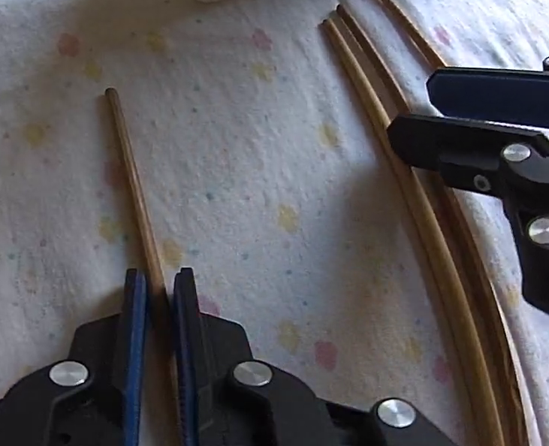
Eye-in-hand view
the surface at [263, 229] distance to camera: 13.9 cm.
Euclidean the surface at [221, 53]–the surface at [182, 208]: 5.5 cm.
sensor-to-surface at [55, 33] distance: 13.5 cm.
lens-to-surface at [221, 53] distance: 14.8 cm.
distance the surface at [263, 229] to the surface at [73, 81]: 7.7 cm.
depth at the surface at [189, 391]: 8.1 cm.
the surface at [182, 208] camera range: 13.4 cm.
